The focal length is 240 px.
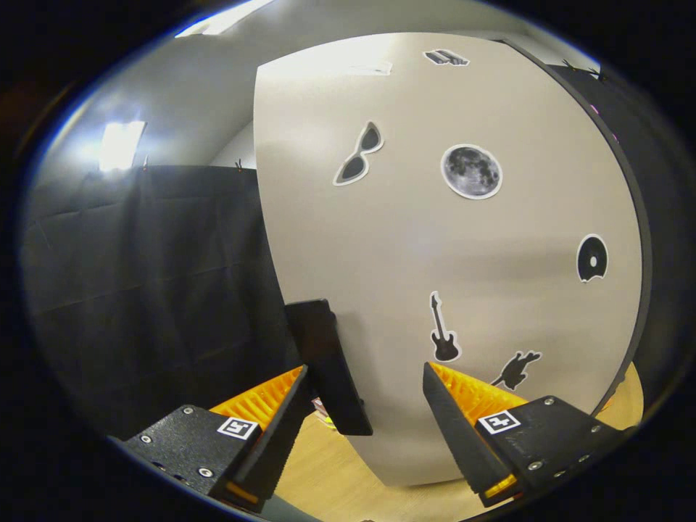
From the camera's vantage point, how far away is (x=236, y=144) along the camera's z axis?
2.074 meters

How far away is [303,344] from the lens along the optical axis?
0.141m

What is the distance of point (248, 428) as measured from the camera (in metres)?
0.064

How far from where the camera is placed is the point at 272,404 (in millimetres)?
94

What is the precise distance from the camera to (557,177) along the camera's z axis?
0.080m

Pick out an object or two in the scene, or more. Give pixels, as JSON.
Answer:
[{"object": "black bar handle", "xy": [328, 362]}, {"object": "black cloth wall", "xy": [150, 290]}, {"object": "shoe cabinet door", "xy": [469, 247]}]

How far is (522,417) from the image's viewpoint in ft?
0.172

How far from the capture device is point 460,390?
9.8 cm
